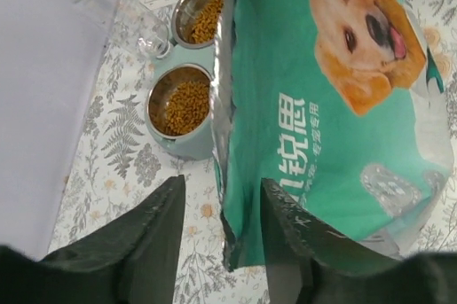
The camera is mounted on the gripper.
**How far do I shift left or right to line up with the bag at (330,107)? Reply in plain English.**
The side-to-side move that centers the gripper on the bag is 0.060 m to the right.

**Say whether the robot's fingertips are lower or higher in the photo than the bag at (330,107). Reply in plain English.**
In the photo, the robot's fingertips appear lower than the bag at (330,107).

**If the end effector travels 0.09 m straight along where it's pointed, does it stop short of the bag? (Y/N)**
N

